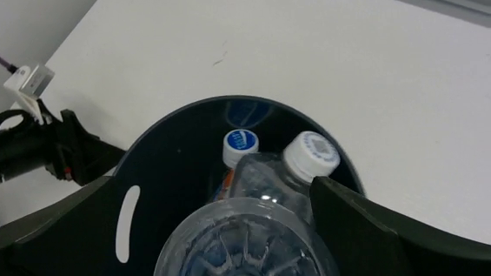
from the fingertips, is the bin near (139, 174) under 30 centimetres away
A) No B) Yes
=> B
